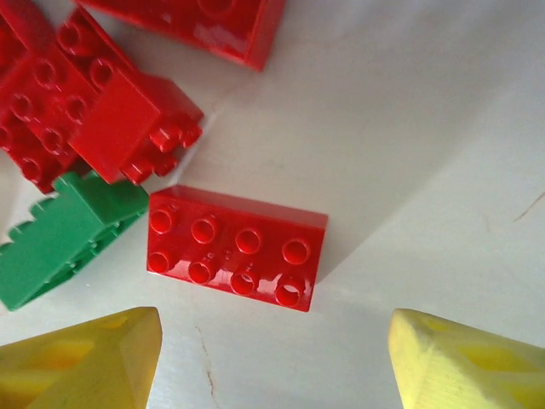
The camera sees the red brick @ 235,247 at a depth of 11.5 cm.
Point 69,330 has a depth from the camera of 7.5 cm.
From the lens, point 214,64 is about 12.2 cm away.
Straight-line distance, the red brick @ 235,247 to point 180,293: 5.2 cm.
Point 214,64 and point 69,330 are 9.6 cm apart.
